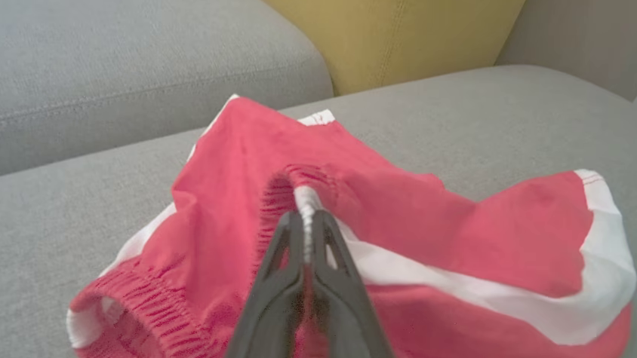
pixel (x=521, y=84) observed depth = 47cm
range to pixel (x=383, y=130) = 32cm
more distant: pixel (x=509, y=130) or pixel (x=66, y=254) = pixel (x=509, y=130)
